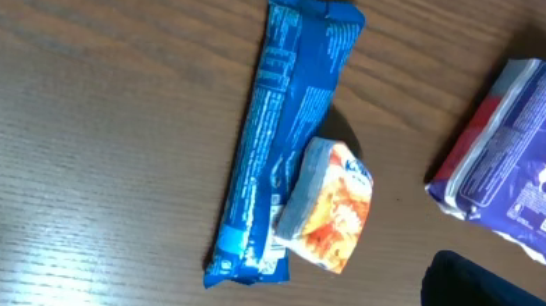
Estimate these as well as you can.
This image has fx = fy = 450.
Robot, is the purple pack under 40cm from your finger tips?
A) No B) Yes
B)

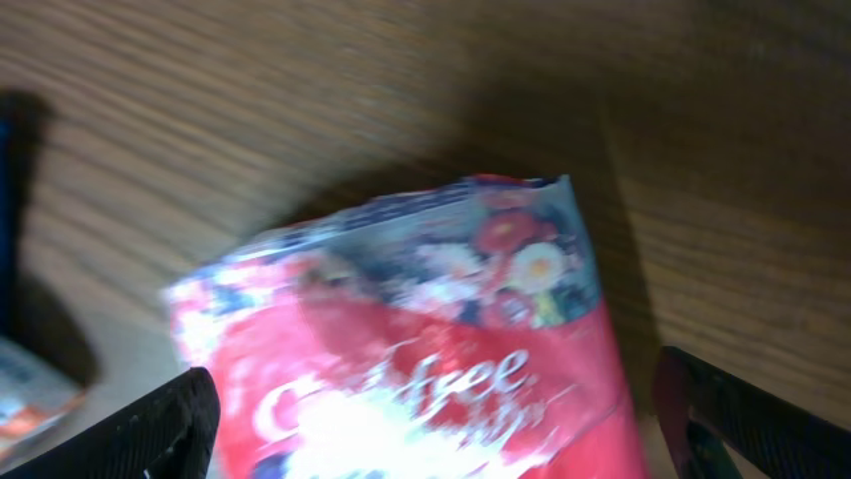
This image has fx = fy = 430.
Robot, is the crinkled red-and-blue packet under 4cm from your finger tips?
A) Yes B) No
A)

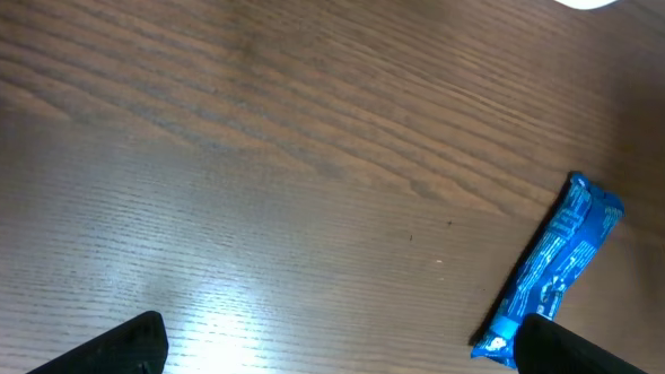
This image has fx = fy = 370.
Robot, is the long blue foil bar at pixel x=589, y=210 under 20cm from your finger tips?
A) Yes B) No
B)

